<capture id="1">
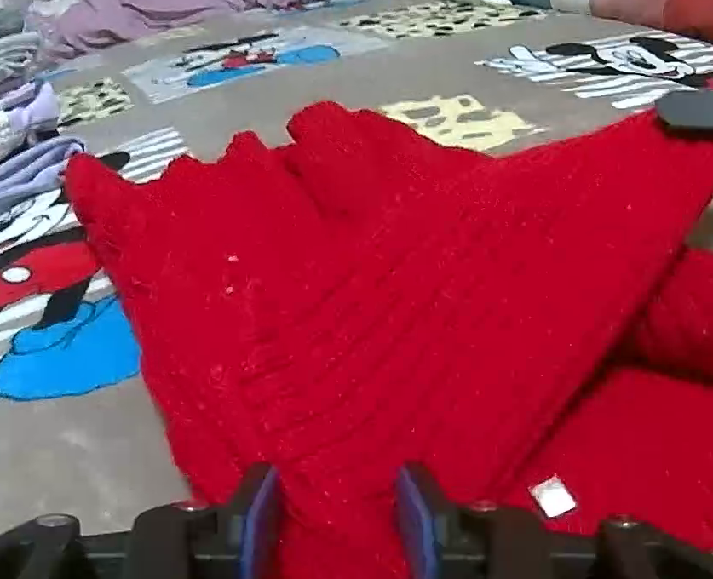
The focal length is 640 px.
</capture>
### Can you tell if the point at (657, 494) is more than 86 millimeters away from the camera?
Yes.

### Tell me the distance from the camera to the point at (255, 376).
190 millimeters.

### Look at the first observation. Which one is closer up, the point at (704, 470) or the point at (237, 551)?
The point at (237, 551).

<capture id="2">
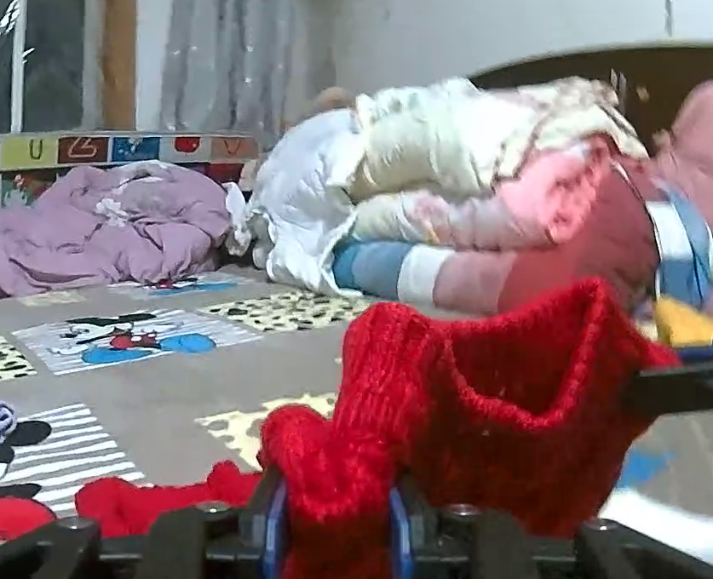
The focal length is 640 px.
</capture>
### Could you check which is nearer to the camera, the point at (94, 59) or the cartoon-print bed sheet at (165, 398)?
The cartoon-print bed sheet at (165, 398).

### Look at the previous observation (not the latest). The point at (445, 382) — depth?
171 millimeters.

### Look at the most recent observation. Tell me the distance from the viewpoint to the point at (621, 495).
384 millimeters.

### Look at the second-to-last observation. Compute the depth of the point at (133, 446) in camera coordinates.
198 millimeters.

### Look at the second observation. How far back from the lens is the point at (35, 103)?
1631 millimeters.

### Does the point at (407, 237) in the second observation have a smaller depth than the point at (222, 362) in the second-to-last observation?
No.

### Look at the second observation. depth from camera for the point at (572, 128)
1015 millimeters.

